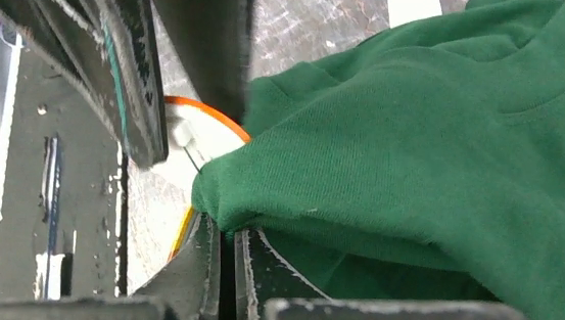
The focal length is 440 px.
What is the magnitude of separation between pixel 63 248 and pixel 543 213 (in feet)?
0.965

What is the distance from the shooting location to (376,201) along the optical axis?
0.371ft

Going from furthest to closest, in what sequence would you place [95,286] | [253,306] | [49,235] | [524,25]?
[49,235] > [95,286] > [524,25] > [253,306]

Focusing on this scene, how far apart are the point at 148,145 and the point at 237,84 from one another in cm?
3.0

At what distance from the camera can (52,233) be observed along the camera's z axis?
313 millimetres

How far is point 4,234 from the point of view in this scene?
32.3 centimetres

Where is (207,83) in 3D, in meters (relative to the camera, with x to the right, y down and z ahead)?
(-0.022, -0.022, 0.128)

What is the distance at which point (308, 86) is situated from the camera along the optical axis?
192mm

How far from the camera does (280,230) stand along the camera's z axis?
0.118 metres

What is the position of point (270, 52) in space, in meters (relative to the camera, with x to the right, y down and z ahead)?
(-0.010, -0.077, 0.319)

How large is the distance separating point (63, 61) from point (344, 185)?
0.081 meters

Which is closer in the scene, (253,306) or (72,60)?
(253,306)

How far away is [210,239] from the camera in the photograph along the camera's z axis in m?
0.110

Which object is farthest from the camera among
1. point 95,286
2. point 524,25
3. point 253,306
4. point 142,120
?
point 95,286

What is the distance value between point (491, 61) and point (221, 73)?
5.73 inches

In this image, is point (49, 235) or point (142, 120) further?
point (49, 235)

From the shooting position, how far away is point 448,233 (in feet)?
0.394

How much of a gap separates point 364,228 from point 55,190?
289mm

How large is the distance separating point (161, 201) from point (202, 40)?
199mm

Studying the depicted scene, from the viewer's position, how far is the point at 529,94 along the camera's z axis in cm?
19.8

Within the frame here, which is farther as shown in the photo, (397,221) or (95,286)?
(95,286)

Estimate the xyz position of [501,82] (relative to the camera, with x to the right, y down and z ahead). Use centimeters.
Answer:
(9.3, -3.3, 20.1)

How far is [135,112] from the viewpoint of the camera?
0.350 feet
